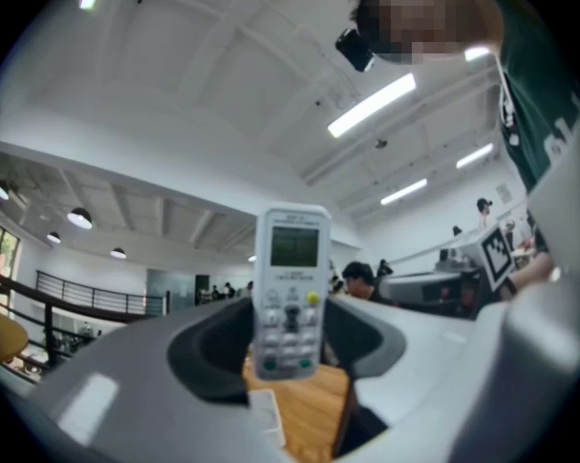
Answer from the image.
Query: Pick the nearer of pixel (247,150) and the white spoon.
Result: I can't answer that: there isn't a white spoon in the photo.
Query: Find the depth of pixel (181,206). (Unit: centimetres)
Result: 383cm
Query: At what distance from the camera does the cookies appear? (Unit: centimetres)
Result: I'd need a view that shows the cookies, and this one doesn't.
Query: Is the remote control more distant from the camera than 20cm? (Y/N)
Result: N
